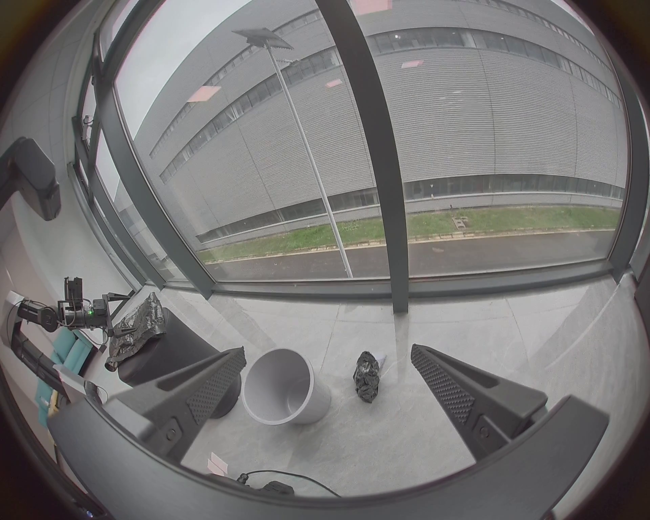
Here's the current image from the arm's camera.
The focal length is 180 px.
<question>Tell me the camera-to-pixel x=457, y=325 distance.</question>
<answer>56.3cm</answer>
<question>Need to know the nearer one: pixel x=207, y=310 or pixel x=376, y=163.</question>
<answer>Pixel x=376, y=163</answer>
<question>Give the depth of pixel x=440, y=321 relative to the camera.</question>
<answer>61.0cm</answer>
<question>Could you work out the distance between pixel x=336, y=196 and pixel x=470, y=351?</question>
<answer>74.8cm</answer>
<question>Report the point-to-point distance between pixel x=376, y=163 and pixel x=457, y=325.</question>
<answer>65.3cm</answer>
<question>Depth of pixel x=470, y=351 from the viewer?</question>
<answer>47.0cm</answer>
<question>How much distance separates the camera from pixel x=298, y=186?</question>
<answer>62.8cm</answer>
